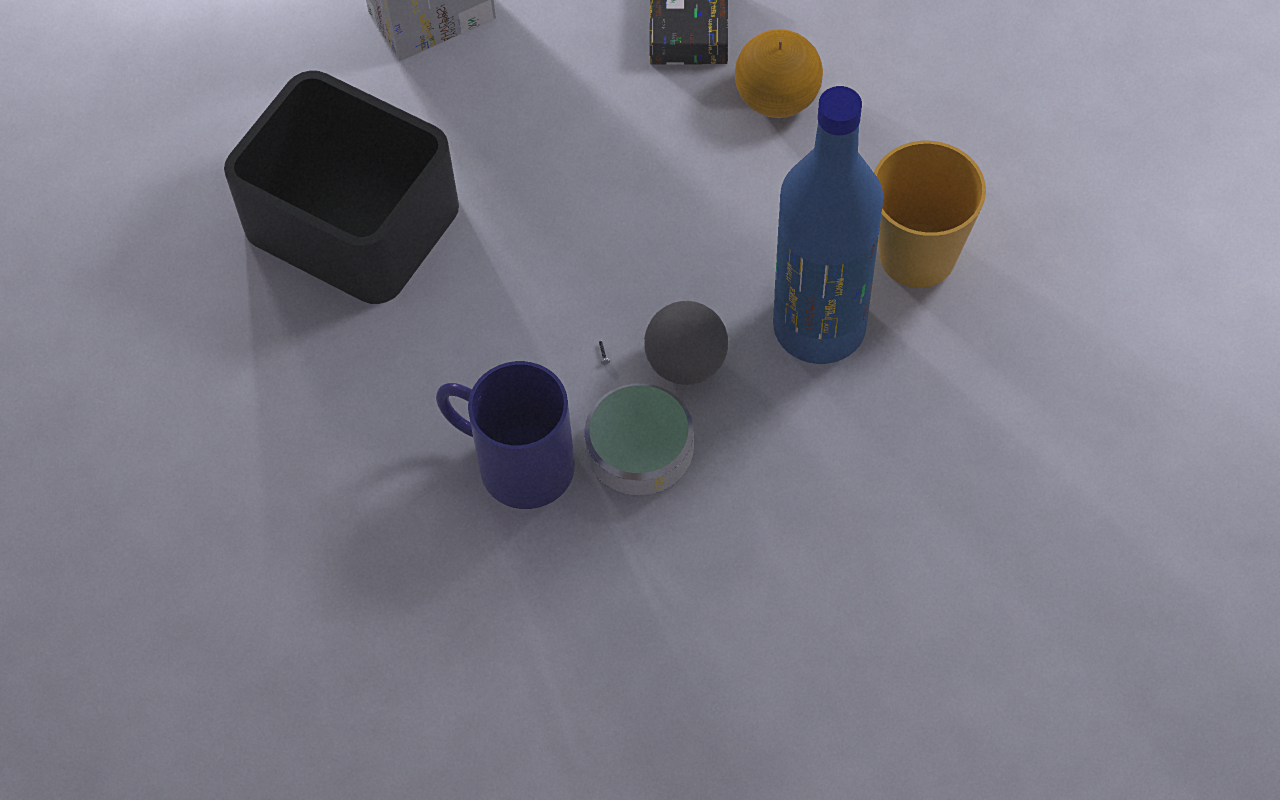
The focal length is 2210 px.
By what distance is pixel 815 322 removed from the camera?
67.68 inches

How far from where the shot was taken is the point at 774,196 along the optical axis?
1.853 metres

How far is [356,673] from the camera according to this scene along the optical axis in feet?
5.442

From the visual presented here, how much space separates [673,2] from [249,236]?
1.375ft

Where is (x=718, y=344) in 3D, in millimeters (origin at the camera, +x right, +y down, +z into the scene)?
(61, -43, 1727)

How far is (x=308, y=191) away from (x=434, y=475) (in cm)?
29.2

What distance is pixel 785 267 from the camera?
1681 millimetres

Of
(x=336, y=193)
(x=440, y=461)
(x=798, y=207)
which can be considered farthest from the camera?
(x=336, y=193)

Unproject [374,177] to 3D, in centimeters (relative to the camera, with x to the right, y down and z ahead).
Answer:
(-22.5, -18.8, 186.8)

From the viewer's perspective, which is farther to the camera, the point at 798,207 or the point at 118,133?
the point at 118,133

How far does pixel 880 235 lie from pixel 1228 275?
29.3 centimetres

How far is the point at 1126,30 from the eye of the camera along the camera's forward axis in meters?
1.926

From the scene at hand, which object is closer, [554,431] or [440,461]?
[554,431]

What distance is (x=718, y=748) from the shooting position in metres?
1.624

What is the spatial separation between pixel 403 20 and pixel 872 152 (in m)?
0.416

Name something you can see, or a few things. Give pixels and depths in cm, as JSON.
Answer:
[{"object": "mug", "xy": [517, 419], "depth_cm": 174.0}, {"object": "bottle", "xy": [827, 239], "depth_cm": 161.3}]

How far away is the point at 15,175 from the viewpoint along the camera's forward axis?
1882 mm

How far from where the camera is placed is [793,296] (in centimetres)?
170.2
